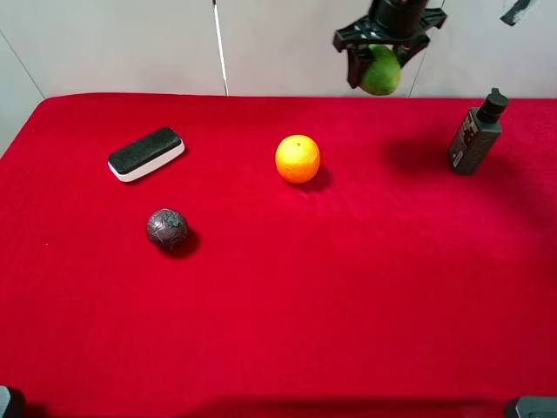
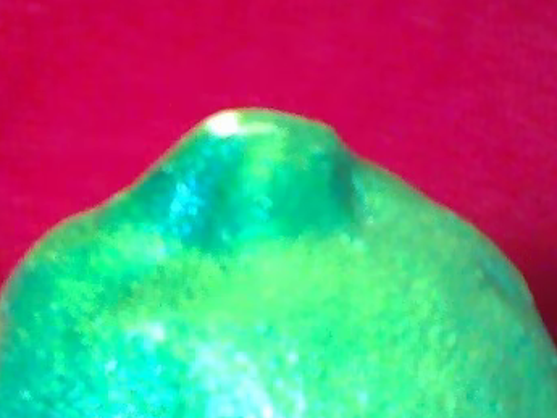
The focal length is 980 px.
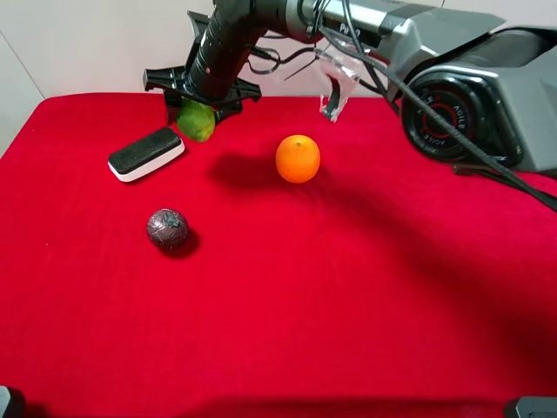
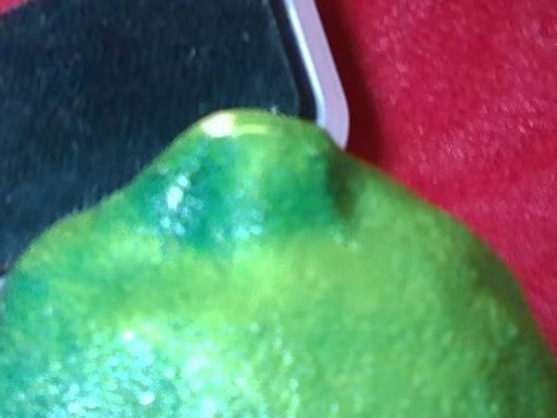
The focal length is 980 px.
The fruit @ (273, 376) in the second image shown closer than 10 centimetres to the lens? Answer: yes
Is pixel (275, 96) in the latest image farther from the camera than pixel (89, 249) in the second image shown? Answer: yes
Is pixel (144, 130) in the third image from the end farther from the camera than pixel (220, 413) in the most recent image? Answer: yes
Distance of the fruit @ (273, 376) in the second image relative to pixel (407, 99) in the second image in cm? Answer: 18.5 centimetres
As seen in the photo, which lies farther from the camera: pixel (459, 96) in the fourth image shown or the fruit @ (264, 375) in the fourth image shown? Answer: pixel (459, 96) in the fourth image shown
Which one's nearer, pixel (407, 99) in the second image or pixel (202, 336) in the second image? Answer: pixel (202, 336) in the second image
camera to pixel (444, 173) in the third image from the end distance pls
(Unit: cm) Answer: 25.9 centimetres
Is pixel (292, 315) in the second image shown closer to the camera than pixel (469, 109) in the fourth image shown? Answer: yes
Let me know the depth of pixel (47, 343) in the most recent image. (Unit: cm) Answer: 8.2 centimetres
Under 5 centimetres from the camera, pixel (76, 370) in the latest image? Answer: no
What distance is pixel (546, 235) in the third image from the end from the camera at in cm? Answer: 26.4 centimetres
